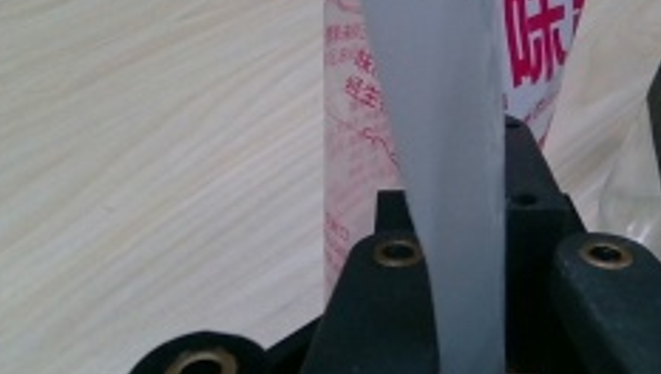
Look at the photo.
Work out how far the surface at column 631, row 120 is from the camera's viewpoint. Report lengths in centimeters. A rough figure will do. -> 29 centimeters
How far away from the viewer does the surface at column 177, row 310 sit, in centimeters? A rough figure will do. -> 24 centimeters
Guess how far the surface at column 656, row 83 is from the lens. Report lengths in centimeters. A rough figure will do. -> 20 centimeters
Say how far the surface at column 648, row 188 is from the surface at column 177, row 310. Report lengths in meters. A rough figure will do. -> 0.18 meters
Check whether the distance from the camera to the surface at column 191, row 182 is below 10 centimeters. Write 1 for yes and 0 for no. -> 0
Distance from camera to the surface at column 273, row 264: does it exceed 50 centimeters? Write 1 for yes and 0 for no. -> 0
